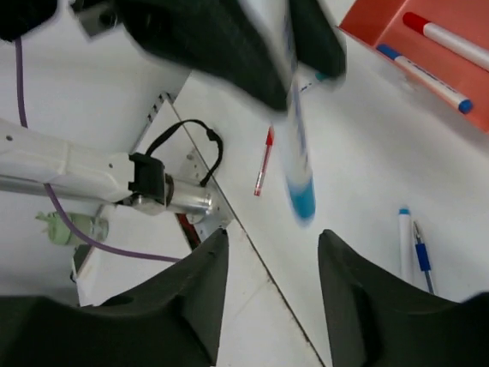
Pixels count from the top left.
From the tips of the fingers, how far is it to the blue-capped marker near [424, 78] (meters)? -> About 0.247 meters from the blue-capped marker near [424, 78].
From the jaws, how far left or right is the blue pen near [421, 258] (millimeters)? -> 155 millimeters right, roughly.
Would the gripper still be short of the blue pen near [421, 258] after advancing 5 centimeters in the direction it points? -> Yes.
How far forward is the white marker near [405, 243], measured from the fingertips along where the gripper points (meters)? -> 0.117 meters more.
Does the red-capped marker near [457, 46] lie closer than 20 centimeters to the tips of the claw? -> No.
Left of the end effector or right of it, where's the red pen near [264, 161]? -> Left, judging by the image.
